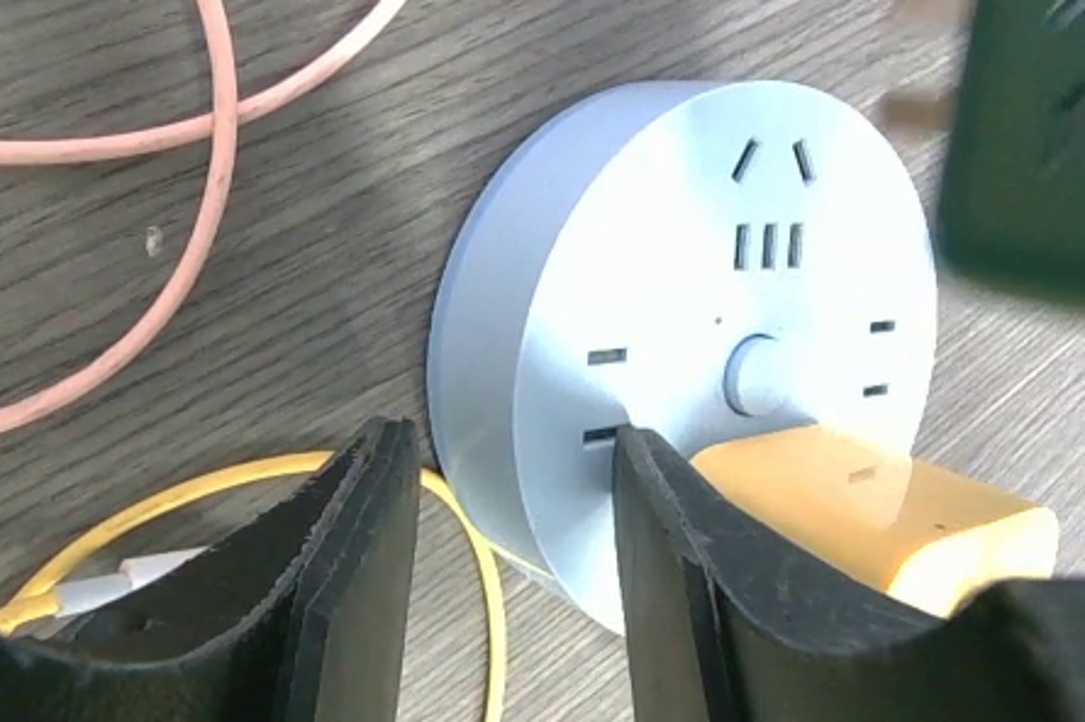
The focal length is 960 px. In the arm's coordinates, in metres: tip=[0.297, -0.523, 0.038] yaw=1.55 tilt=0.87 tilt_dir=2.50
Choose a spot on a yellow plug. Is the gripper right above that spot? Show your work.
Yellow plug: pixel (922, 532)
Where the gripper would land: (510, 449)
Offset right in the picture ≈ 0.035 m
Offset up in the picture ≈ -0.005 m
Picture right, in the arm's axes = (cos(yaw), sin(yaw)) = (cos(1.55), sin(1.55)) = (0.021, 1.000)
Picture up, in the arm's axes = (-sin(yaw), cos(yaw)) = (-1.000, 0.021)
Move = offset right × picture right + offset up × picture up = 0.035 × (0.021, 1.000) + (-0.005) × (-1.000, 0.021) = (0.006, 0.035) m
New position = tip + move = (0.297, -0.523) + (0.006, 0.035) = (0.303, -0.488) m
Length of the move = √(0.006² + 0.035²) = 0.036 m
Lined up (within 0.02 m)? 0.036 ≥ 0.02, so no
